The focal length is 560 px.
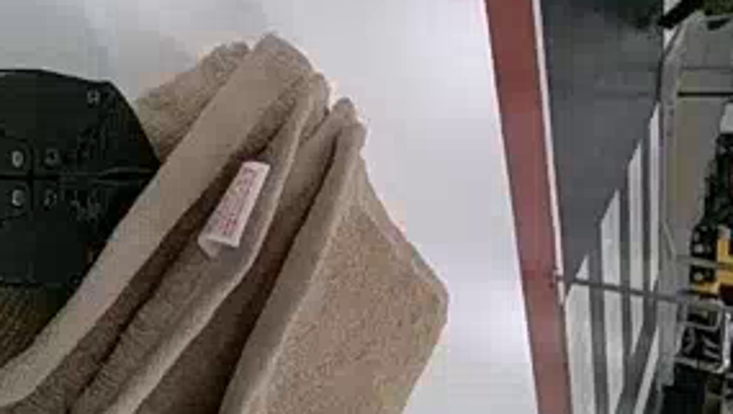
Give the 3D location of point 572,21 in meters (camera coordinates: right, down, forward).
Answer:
(1.235, -1.118, 3.363)

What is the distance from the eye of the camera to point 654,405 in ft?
25.561

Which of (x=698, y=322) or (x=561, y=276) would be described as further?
(x=698, y=322)

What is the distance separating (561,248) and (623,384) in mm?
3031

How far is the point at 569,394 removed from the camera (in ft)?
13.563

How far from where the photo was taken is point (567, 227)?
12.034 ft

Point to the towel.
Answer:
(343, 322)

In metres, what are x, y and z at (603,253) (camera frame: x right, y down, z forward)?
(1.892, 0.367, 4.601)

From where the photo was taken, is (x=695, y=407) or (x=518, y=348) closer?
(x=518, y=348)

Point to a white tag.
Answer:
(235,209)

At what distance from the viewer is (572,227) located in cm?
378.1

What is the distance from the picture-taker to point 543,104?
3.066 meters

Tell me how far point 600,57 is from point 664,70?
2597 millimetres

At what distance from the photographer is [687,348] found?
8137 millimetres

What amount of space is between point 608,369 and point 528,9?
369.2cm

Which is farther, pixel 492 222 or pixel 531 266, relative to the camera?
pixel 531 266

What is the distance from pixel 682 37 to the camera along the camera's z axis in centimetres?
662.5

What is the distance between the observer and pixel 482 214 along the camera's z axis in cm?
47.9

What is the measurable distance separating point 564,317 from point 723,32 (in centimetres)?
654.6
